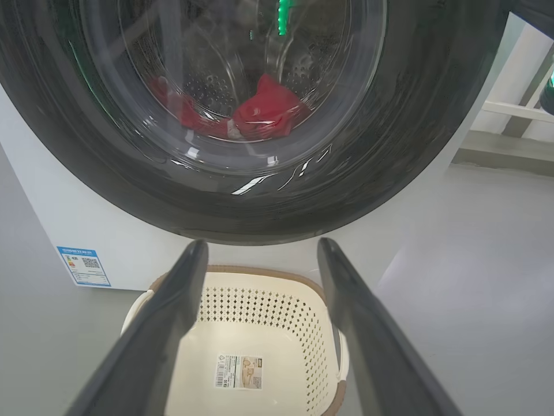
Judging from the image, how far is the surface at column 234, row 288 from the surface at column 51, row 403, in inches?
13.1 inches

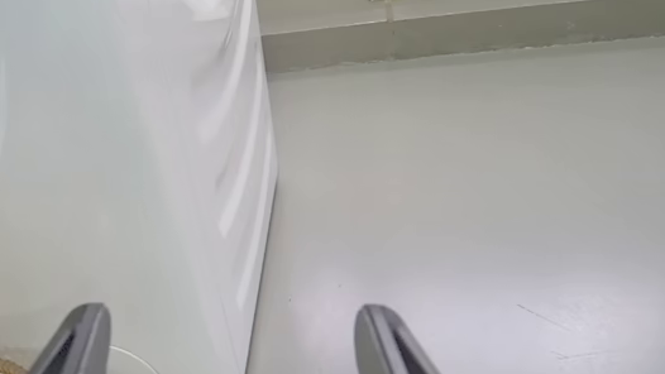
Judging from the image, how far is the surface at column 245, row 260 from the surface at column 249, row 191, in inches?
3.0 inches

